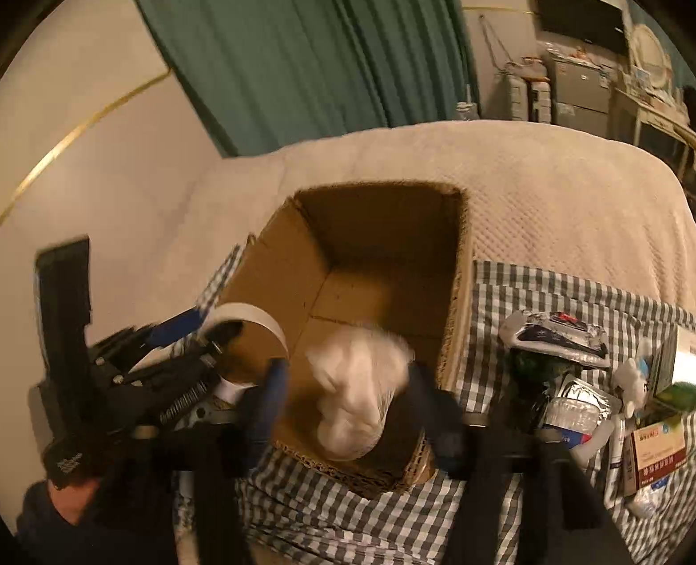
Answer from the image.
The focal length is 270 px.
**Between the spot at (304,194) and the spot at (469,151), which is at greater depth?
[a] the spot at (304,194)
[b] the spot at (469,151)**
[b] the spot at (469,151)

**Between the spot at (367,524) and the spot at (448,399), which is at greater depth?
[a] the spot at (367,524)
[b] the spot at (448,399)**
[a] the spot at (367,524)

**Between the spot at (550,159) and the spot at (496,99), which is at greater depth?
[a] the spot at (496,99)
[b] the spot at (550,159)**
[a] the spot at (496,99)

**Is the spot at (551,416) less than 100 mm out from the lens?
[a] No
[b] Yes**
[a] No

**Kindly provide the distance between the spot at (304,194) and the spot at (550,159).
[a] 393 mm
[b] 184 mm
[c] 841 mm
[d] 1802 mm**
[a] 393 mm

